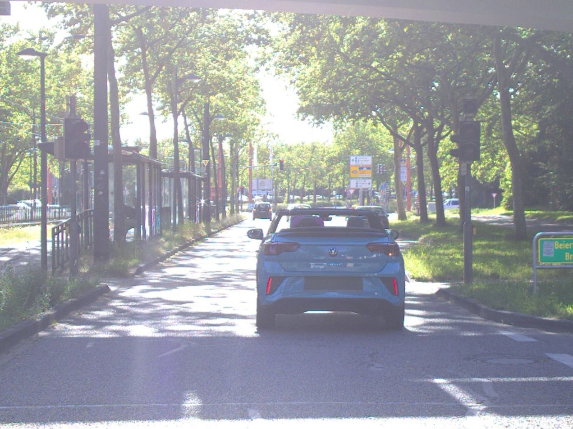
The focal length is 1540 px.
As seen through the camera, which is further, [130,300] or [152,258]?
[152,258]

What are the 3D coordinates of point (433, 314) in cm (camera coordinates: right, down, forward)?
(204, 137, 2136)

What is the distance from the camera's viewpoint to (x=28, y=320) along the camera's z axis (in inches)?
676

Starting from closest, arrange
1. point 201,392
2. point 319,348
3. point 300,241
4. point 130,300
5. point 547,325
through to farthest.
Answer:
point 201,392 < point 319,348 < point 300,241 < point 547,325 < point 130,300

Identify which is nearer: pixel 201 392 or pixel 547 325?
pixel 201 392

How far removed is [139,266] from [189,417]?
20.4 meters

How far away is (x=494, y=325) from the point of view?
19167 mm

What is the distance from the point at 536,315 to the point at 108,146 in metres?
16.4

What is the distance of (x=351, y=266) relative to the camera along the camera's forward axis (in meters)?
17.4

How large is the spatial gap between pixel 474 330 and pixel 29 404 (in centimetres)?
828

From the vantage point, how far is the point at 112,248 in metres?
33.7

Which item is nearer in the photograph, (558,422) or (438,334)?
(558,422)

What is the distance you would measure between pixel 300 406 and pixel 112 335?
635cm

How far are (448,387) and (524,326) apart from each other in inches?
259

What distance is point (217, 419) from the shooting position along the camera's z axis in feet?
34.5

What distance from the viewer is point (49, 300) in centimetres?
1980

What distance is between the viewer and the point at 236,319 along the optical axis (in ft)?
65.0

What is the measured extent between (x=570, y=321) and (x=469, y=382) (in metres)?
5.69

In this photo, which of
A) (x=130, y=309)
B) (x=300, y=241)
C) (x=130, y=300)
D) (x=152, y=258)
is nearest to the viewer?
(x=300, y=241)

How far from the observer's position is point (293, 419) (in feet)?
34.9

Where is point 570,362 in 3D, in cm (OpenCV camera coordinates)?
(267, 138, 1453)

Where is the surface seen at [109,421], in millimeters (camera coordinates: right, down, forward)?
(-1214, 1415, 10582)

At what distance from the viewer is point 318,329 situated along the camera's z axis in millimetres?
18294
